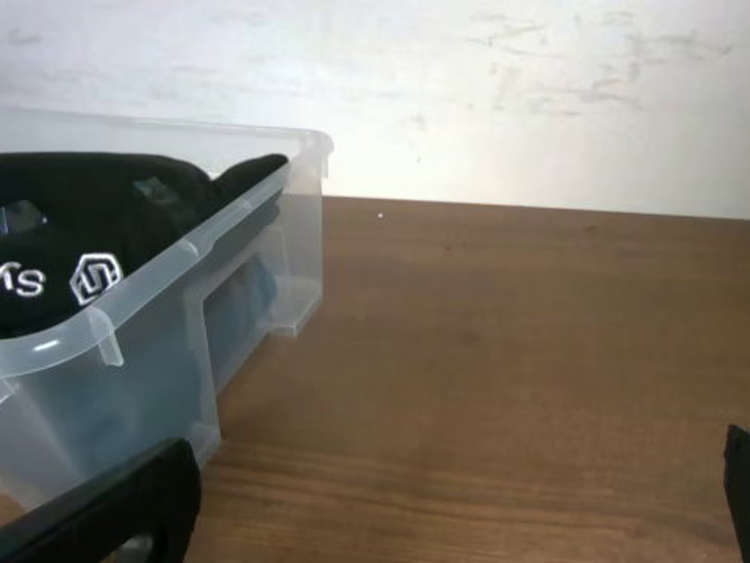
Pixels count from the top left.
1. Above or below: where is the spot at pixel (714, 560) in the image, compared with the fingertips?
Below
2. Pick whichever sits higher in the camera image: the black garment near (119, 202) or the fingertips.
The black garment near (119, 202)
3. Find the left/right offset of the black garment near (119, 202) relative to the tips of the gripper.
151 millimeters to the left
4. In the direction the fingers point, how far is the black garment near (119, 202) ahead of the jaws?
About 157 millimeters
